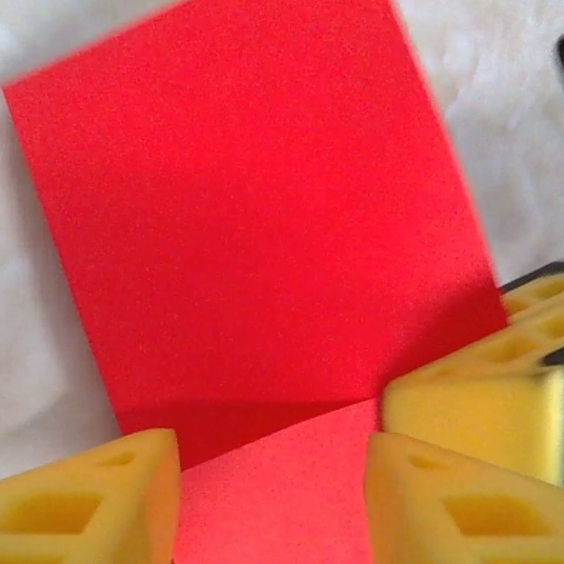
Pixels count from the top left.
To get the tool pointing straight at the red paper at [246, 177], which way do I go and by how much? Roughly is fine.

1 cm to the left, 3 cm up.

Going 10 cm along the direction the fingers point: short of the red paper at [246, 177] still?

Nope.

